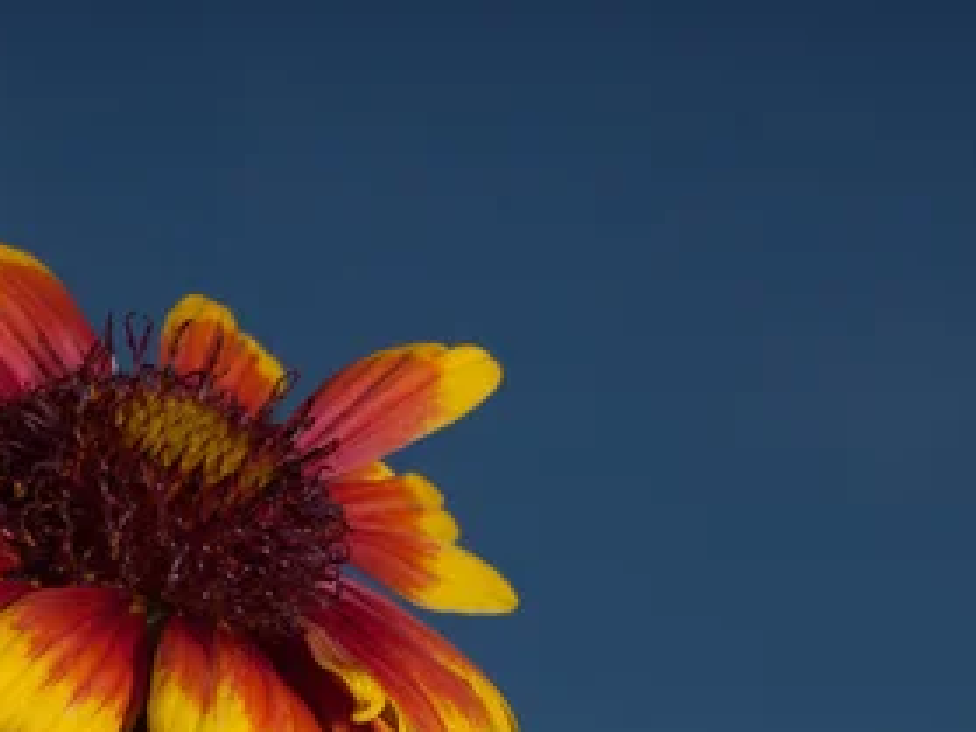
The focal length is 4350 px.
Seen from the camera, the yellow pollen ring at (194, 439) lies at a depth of 32.9 cm.
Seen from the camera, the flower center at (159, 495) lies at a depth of 32.2 cm.
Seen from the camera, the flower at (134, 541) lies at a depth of 31.9 cm.
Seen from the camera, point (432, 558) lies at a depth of 34.9 cm.
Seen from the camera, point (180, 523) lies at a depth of 32.2 cm.
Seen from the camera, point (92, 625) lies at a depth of 30.7 cm.
